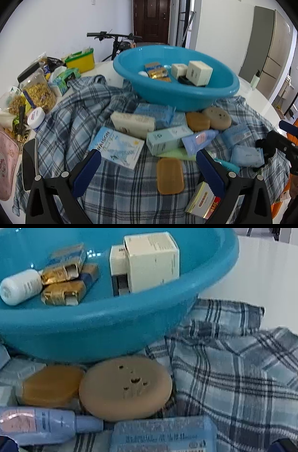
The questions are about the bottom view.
The width across the round tan case near 125,386 works out to 0.081 m.
Comparing the small white bottle near 20,286 and the blue wipes pack near 161,449, the smaller distance from the camera belongs to the blue wipes pack.
